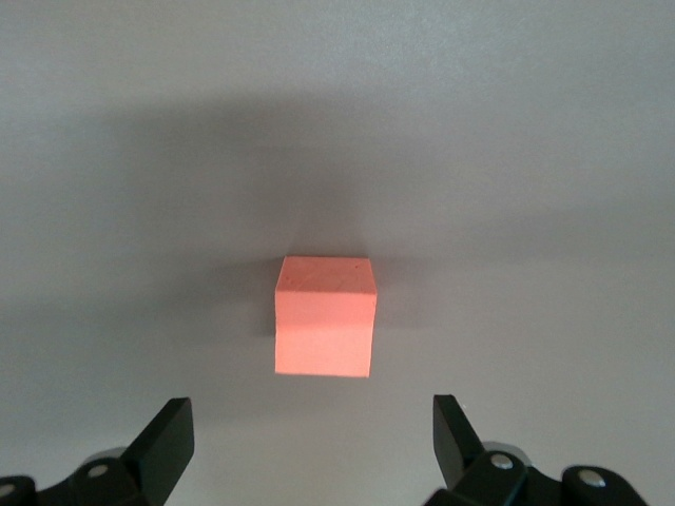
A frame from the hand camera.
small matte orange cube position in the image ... 324,314
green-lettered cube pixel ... no green-lettered cube visible
